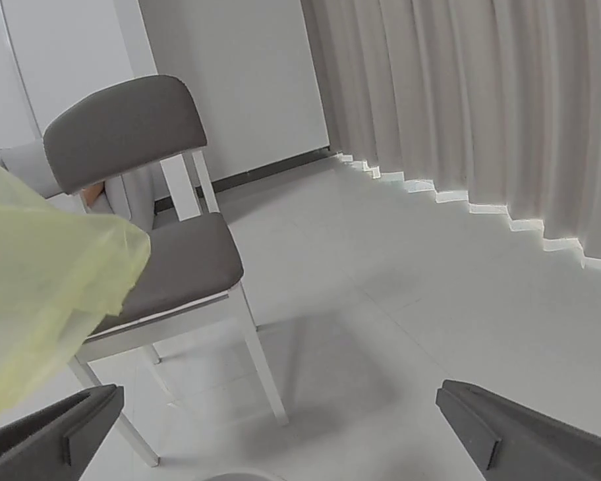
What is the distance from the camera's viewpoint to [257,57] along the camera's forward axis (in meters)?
2.187

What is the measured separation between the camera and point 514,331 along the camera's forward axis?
832 millimetres

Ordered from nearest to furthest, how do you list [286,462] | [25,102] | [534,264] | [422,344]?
[286,462]
[422,344]
[534,264]
[25,102]

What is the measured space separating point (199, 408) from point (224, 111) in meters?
1.981

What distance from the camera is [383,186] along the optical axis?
197.4cm

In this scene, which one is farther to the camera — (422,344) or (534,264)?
(534,264)

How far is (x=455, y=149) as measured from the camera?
4.853ft

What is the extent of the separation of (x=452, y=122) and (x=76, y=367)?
1610 mm

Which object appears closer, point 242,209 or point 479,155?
point 479,155

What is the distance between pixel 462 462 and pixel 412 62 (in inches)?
62.22

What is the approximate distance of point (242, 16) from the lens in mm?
2044

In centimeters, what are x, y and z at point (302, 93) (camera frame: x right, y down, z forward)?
(2.6, -109.0, 240.3)

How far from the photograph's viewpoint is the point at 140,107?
0.714 meters

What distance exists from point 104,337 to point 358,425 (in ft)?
1.848

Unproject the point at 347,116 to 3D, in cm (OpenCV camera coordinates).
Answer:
(32.3, -82.4, 220.0)

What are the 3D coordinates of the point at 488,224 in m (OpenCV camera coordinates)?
(0.785, -0.060, 1.330)

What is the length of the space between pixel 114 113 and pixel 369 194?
1459 mm

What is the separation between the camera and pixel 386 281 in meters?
1.164

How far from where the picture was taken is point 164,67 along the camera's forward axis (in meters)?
1.991

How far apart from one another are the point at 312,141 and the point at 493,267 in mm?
1813

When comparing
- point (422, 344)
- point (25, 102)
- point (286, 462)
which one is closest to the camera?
point (286, 462)

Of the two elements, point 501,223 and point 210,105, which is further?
point 210,105

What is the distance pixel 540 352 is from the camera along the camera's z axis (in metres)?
0.751
